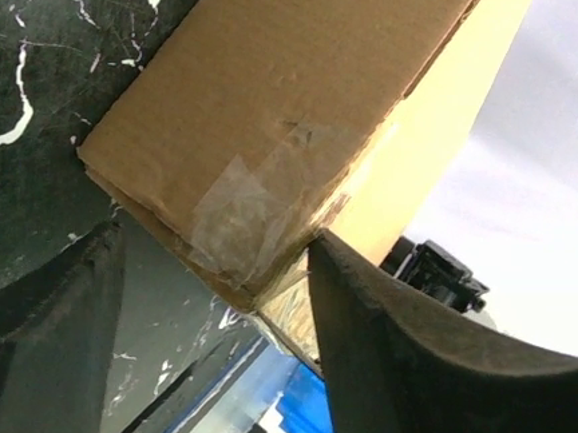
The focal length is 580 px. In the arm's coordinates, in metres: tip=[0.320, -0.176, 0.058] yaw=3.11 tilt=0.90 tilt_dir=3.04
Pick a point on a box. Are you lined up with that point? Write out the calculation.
Box: at (281, 132)
Spot straight below the gripper: (100, 153)
Offset right in the image ≈ 0.024 m
Offset up in the image ≈ 0.020 m
Image right, in the arm's axes = (cos(yaw), sin(yaw)) = (cos(3.11), sin(3.11)) = (-1.000, 0.032)
Image up, in the arm's axes = (-sin(yaw), cos(yaw)) = (-0.032, -1.000)
Move = offset right × image right + offset up × image up = 0.024 × (-1.000, 0.032) + 0.020 × (-0.032, -1.000) = (-0.025, -0.019) m
Goal = tip + move = (0.320, -0.176) + (-0.025, -0.019) = (0.295, -0.195) m
Length of the move = √((-0.025)² + (-0.019)²) = 0.031 m
Lined up (within 0.02 m)? 0.031 ≥ 0.02, so no
